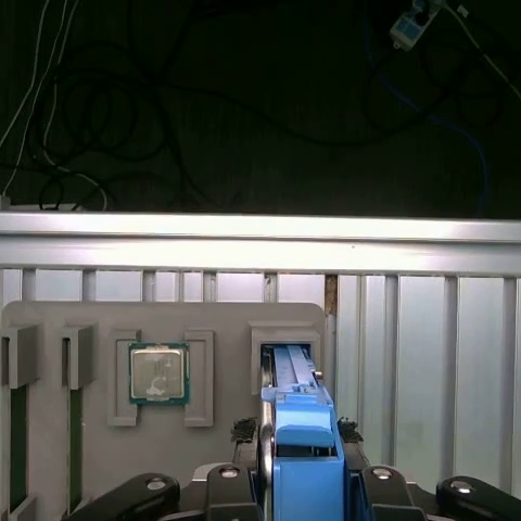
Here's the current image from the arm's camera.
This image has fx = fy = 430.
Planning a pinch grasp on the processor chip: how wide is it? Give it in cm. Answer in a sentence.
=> The true width of the processor chip is 3.6 cm.
